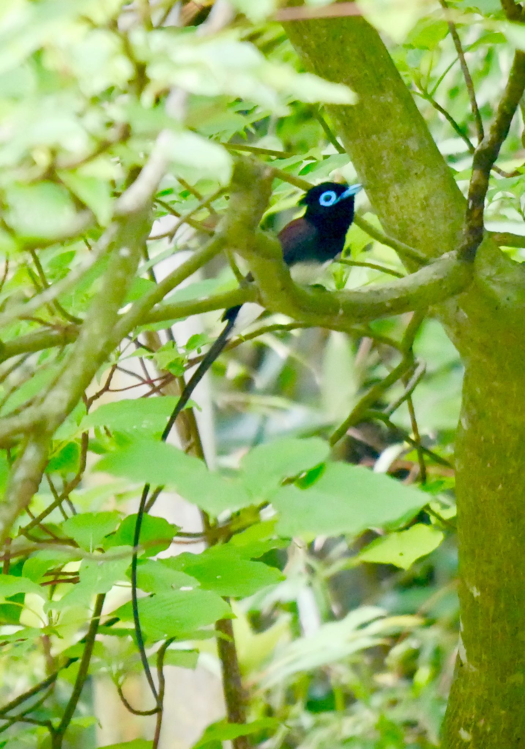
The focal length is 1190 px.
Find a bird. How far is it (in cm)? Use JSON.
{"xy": [297, 252], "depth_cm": 83.2}
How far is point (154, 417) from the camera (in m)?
0.496
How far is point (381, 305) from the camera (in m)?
0.503
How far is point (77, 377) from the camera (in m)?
0.425
